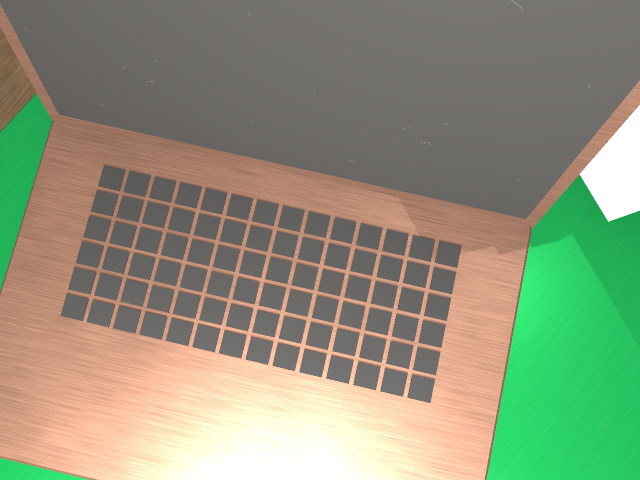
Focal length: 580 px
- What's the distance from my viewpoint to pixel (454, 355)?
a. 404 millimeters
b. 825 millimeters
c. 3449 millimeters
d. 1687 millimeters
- a
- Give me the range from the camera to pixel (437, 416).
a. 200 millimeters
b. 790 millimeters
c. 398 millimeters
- c
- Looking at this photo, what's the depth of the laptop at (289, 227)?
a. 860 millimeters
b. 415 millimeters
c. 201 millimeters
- b
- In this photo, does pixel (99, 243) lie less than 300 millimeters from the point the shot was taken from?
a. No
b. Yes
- a
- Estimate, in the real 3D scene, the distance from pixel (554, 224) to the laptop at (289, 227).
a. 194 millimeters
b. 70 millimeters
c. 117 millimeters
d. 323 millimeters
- a
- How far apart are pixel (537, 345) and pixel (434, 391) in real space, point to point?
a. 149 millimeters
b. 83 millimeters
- b
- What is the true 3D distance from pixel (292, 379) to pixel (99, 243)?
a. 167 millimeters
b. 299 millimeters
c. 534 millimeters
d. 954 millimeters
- a
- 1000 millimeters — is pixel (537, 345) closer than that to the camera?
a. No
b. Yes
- b
